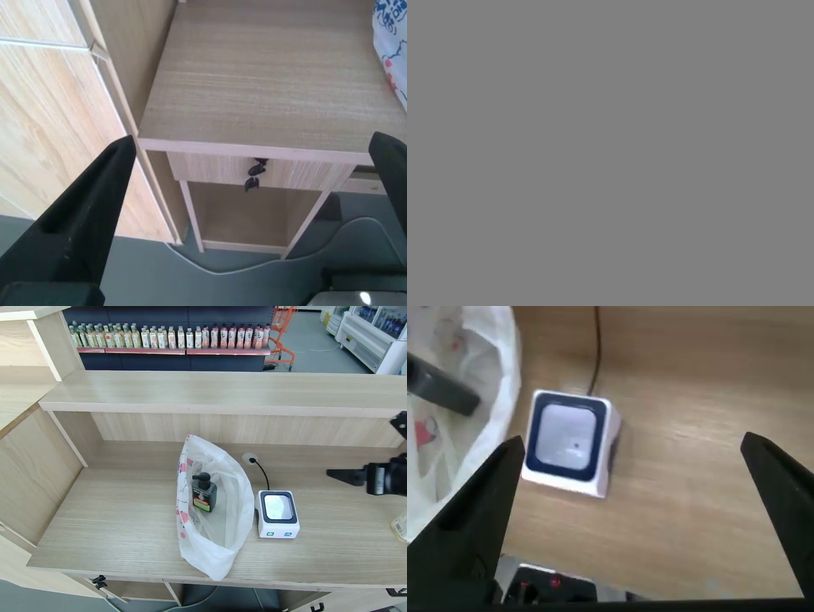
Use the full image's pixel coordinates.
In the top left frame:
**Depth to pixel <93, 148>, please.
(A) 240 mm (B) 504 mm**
B

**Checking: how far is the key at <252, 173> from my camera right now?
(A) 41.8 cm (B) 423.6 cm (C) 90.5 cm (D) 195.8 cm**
A

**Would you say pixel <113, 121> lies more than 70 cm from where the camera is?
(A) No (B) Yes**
A

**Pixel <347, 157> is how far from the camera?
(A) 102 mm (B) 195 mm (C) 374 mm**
C

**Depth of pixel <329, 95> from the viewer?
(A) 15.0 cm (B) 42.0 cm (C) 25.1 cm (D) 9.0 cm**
B

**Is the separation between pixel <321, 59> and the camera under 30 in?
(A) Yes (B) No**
A

